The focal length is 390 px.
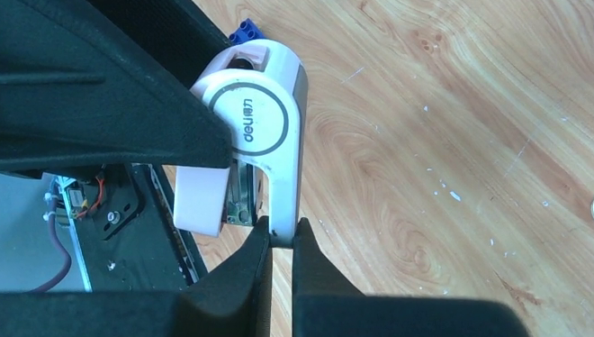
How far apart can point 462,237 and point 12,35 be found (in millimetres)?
259

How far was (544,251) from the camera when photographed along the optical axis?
23.6 cm

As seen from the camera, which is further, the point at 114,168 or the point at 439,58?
the point at 114,168

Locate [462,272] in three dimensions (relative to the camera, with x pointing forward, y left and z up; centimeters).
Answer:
(25.5, -11.0, -7.0)

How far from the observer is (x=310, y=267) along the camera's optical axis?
9.4 cm

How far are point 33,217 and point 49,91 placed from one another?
51.4 cm

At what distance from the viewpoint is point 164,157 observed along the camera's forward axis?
0.10 metres

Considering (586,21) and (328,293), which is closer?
(328,293)

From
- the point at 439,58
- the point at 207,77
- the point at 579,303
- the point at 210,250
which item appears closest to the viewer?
the point at 207,77

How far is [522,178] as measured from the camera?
25.1 cm

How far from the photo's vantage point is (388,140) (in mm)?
302

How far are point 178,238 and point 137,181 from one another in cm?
8.8

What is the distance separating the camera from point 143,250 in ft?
1.31

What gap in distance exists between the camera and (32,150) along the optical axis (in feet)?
0.34

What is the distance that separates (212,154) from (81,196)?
45.1cm

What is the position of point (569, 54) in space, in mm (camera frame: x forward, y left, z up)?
(255, -182, 76)

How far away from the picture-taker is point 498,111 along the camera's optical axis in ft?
0.88
